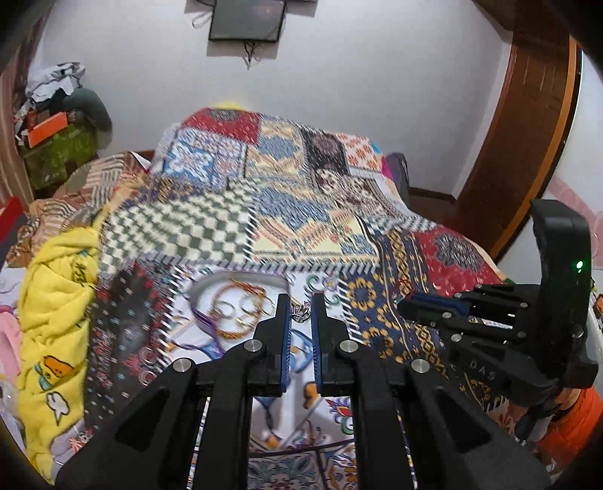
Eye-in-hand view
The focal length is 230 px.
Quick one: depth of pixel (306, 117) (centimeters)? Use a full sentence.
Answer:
Looking through the camera, pixel (306, 117) is about 133.2 cm away.
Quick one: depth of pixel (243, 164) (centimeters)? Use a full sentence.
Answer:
Looking through the camera, pixel (243, 164) is about 57.4 cm away.
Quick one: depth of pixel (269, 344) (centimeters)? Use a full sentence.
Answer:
Looking through the camera, pixel (269, 344) is about 8.1 cm away.
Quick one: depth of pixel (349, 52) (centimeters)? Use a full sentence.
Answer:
Looking through the camera, pixel (349, 52) is about 103.8 cm away.
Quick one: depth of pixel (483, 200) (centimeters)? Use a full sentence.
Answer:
Looking through the camera, pixel (483, 200) is about 155.6 cm away.
